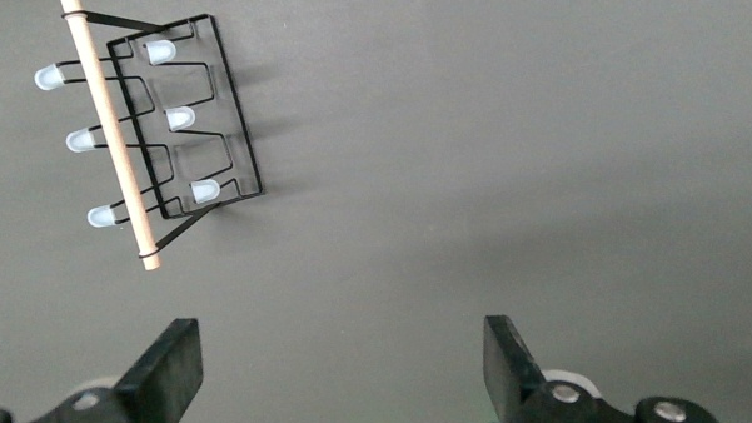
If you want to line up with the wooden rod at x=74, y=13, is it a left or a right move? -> left
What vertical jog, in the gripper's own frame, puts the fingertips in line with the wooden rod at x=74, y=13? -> up 17.0 cm
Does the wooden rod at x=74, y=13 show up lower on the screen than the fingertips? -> no
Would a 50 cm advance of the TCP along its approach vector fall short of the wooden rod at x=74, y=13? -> no
